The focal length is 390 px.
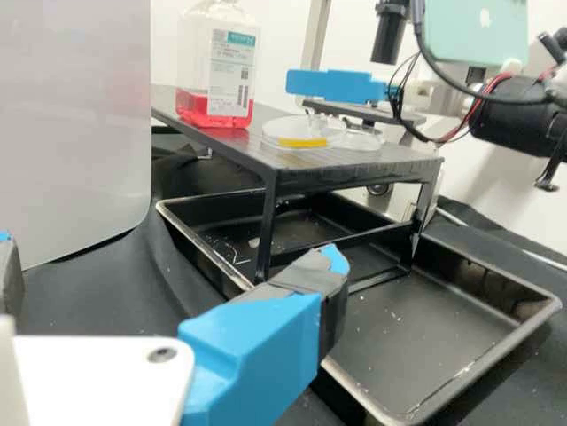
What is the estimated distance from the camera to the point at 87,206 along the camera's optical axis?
16.75 inches

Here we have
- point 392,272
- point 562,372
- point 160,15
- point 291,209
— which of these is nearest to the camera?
point 562,372

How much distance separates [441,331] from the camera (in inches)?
15.50

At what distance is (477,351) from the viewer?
373 mm

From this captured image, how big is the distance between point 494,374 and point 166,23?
3.739 ft

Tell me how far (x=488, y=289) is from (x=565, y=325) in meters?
0.083

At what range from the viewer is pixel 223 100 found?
1.423ft

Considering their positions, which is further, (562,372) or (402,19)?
(402,19)

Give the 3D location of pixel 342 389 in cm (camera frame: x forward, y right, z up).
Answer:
(26.4, 4.0, -11.5)

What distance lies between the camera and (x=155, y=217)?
18.80 inches

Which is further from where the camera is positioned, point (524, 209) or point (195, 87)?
point (524, 209)

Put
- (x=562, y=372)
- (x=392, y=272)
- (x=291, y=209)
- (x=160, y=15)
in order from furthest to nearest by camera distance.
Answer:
(x=160, y=15), (x=291, y=209), (x=392, y=272), (x=562, y=372)

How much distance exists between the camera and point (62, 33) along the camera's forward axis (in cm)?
34.9

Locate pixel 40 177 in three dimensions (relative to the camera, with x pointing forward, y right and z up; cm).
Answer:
(37.2, -22.4, 3.4)

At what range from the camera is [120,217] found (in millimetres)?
471

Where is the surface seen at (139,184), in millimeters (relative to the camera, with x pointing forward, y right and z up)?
(478, -171, 36)

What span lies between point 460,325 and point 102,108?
424mm

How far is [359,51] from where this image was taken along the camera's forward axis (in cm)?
90.3

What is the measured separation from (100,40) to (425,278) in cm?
43.7

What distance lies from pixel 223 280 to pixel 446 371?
21.3 centimetres

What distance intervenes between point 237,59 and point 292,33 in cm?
68.9

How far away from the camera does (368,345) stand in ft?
1.175
